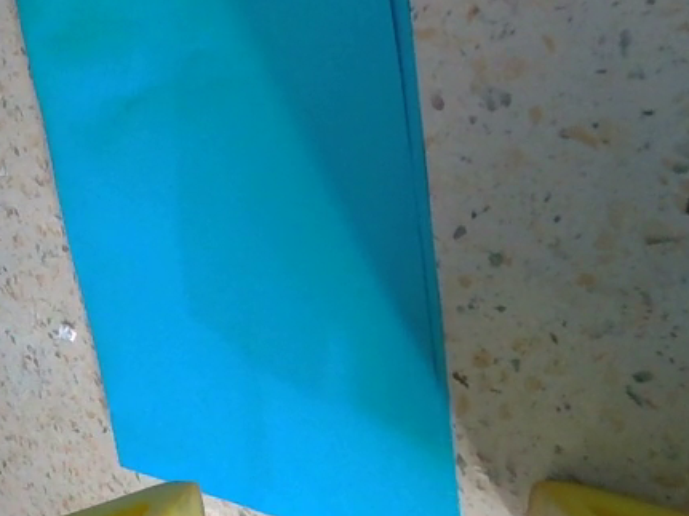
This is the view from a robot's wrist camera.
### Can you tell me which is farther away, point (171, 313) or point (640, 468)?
point (171, 313)

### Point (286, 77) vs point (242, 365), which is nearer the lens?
Point (286, 77), it seems.

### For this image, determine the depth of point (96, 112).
The camera is 136 millimetres from point (96, 112).

